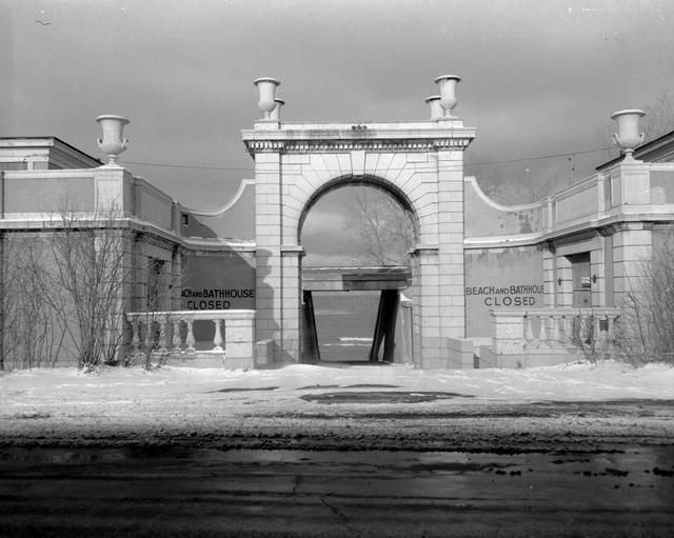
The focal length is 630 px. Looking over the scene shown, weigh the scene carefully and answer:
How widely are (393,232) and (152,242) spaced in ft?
86.5

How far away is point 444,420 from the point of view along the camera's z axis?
7793mm

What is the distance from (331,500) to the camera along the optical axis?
4957 mm

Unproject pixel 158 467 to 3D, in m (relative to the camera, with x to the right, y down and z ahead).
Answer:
(-1.66, 1.85, 5.82)

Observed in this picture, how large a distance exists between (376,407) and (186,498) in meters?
4.16

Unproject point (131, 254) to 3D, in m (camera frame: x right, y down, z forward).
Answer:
(-4.62, -0.33, 14.04)

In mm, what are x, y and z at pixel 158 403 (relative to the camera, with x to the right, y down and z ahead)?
(-2621, 1979, 9188)

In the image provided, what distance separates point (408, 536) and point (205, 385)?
7.77 meters

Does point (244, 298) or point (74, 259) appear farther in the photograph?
point (244, 298)

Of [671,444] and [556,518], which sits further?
[671,444]

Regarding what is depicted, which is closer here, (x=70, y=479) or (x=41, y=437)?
(x=70, y=479)

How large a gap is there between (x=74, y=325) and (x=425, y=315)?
32.7 ft

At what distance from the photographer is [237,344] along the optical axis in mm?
14094

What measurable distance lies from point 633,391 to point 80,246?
11.1 meters

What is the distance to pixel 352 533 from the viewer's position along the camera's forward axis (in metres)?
4.31

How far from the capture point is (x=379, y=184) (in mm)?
19828

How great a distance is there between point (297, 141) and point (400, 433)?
13.3 metres

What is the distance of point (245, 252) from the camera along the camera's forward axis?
2123cm

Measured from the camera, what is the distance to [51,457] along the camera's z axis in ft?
20.5

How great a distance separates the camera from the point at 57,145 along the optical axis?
64.4 ft

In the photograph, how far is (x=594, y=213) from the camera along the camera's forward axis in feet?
54.3

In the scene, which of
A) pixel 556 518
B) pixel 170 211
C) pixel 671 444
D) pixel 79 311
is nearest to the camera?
pixel 556 518

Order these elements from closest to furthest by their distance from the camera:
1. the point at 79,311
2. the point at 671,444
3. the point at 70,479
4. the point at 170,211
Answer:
the point at 70,479, the point at 671,444, the point at 79,311, the point at 170,211
